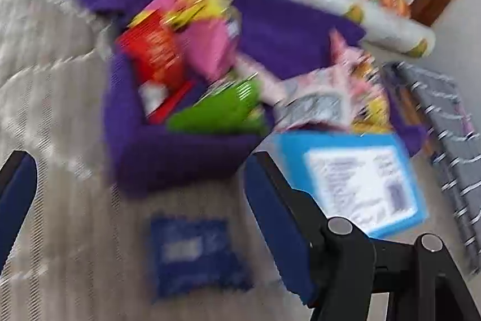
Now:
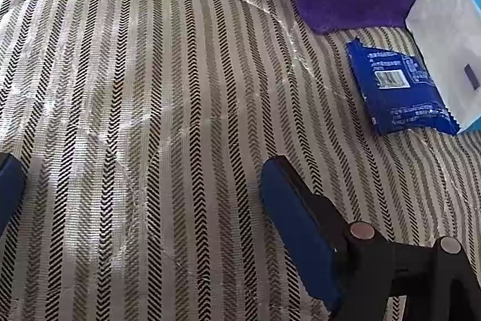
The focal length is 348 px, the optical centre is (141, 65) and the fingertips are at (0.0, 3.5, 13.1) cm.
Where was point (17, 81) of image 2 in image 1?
out of view
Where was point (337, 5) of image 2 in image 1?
[148, 180]
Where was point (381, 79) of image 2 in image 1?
[171, 252]
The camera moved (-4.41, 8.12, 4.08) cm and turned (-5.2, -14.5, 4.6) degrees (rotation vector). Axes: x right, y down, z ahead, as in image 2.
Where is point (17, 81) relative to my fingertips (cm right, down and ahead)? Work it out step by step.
Same point in image 1: out of view, so can't triangulate
Depth ≈ 14.1 cm
Right of the camera ≈ -5.3 cm
Down from the camera ≈ 0.7 cm
Offset = (right, down, depth) − fingertips = (-5.3, 0.7, 14.1) − (0.0, 3.5, 13.1) = (-5.3, -2.8, 1.0) cm
Would closing now pinch that exact spot? no
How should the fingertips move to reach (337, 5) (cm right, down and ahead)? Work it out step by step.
Same point in image 1: (148, 180)
Lens distortion: too large to triangulate
Depth ≈ 16.4 cm
Right of the camera ≈ 10.5 cm
Down from the camera ≈ -3.2 cm
Offset = (right, down, depth) − fingertips = (10.5, -3.2, 16.4) − (0.0, 3.5, 13.1) = (10.5, -6.7, 3.3) cm
Would closing now pinch that exact spot? no
